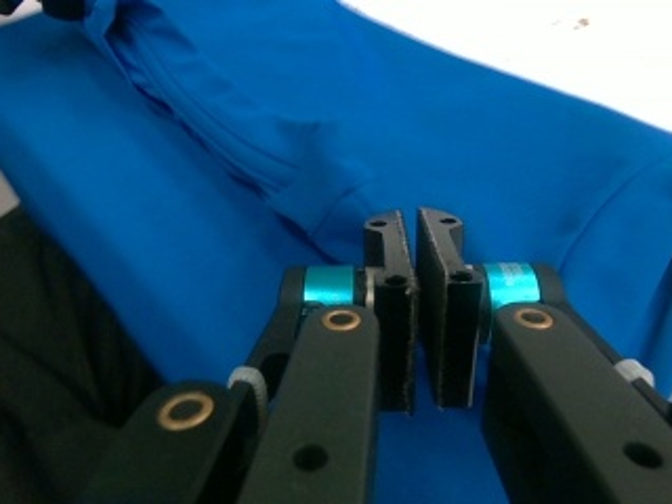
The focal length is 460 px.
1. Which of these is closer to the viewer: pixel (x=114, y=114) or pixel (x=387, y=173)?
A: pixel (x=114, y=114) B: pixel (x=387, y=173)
B
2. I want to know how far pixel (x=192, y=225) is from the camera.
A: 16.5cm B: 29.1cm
A
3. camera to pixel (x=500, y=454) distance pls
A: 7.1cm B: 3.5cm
A
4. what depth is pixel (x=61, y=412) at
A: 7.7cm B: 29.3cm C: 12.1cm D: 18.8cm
B
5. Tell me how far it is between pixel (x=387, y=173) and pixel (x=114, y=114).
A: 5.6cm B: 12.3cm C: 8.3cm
B
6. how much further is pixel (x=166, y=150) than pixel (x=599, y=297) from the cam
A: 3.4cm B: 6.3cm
B
